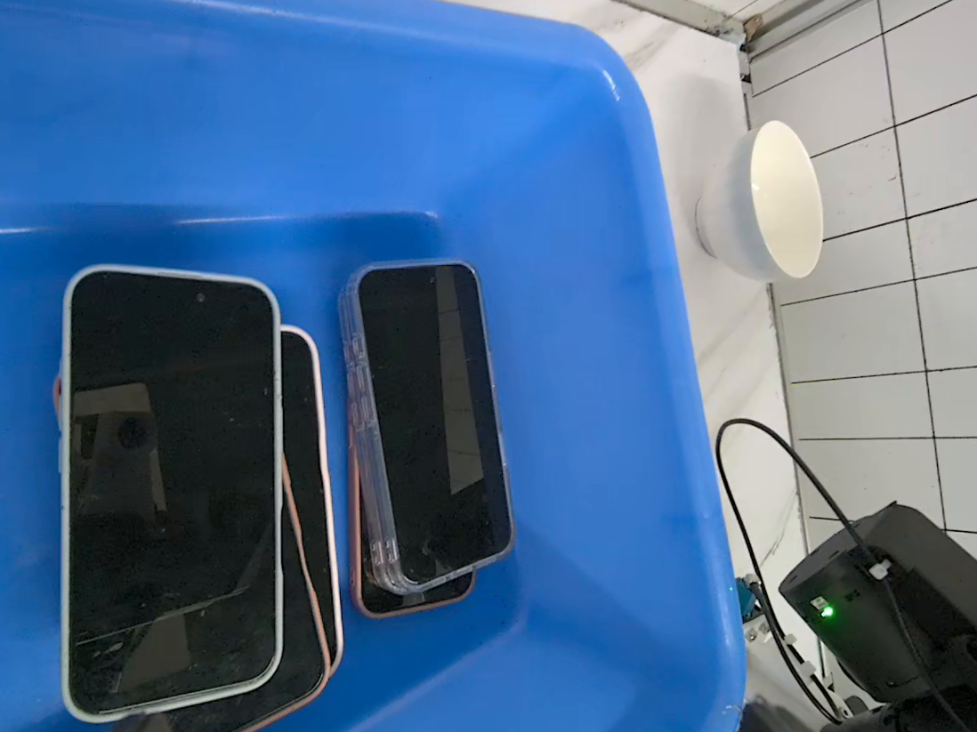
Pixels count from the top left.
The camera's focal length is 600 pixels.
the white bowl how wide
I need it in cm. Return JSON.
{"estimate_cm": 11.2}
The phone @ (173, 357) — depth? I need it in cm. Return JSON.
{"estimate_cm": 22.9}
